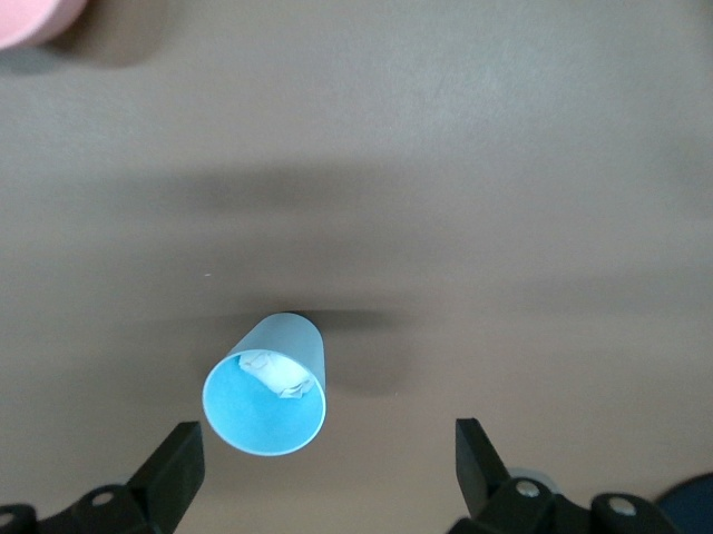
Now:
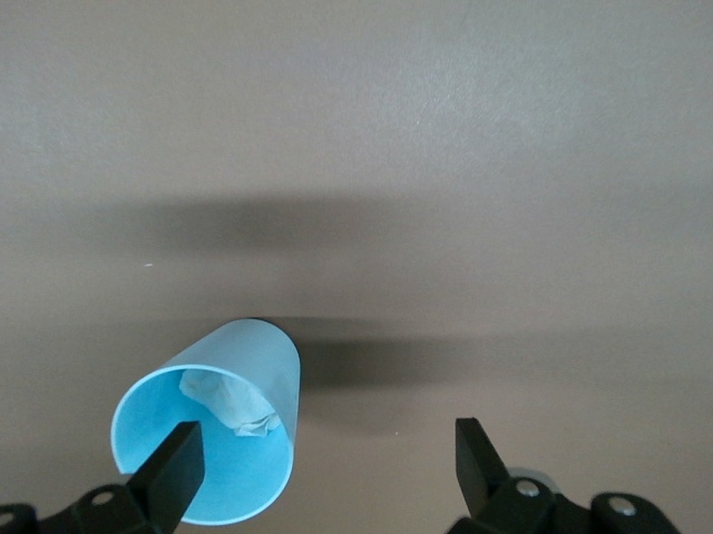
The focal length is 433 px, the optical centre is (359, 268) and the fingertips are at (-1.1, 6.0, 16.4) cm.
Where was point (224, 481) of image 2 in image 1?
[274, 428]
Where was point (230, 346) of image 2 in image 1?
[272, 335]
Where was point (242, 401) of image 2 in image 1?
[283, 372]
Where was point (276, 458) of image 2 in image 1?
[311, 412]
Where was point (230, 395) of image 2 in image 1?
[274, 368]
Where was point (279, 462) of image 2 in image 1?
[313, 414]
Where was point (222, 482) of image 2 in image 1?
[273, 429]
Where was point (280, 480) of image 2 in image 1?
[315, 425]
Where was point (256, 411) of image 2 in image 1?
[293, 379]
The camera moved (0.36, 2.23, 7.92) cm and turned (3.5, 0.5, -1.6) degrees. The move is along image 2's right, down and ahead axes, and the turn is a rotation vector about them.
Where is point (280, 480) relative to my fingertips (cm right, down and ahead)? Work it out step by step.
Same point in image 1: (315, 425)
Lens distortion: small
With the camera's turn undone = (315, 425) rotated by (-3.5, -0.5, 1.6) degrees = (305, 454)
Shift in y = 454 − 480 = -26 px
Pixels from centre = 454 − 268 = 186 px
Depth = (focal length × move down − pixels from centre × move ahead) / shift = (433 × 2.23 − 186 × 7.92) / (-26) = (965.59 − 1473.12) / (-26) = -507.53 / (-26) = 19.5 cm
Right of the camera = (x − centre x) × depth / focal length = (280 − 359) × 19.5 / 433 = -3.6 cm
Down from the camera = (y − centre y) × depth / focal length = (480 − 268) × 19.5 / 433 = 9.5 cm
Offset = (right, down, depth) − fingertips = (-3.6, 9.5, 19.5) − (-1.1, 6.0, 16.4) = (-2.5, 3.5, 3.1) cm
Would closing now pinch that exact spot? no
